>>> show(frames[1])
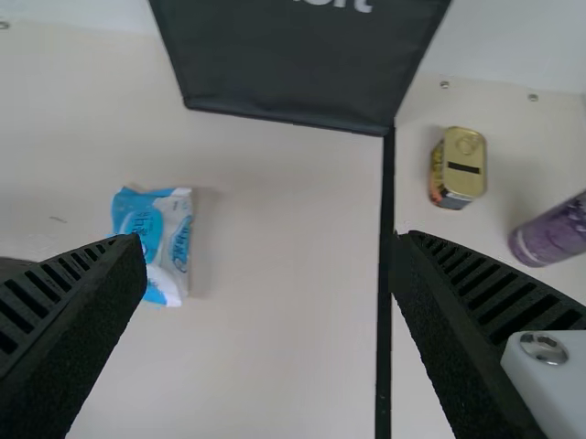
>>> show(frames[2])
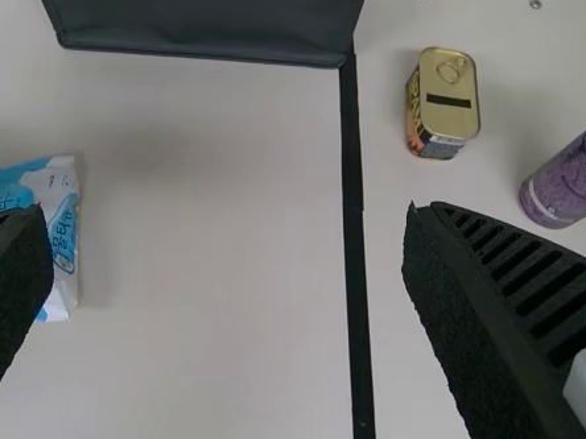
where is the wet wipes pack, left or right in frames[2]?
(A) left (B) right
(A) left
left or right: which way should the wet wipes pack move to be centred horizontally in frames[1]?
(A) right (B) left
(A) right
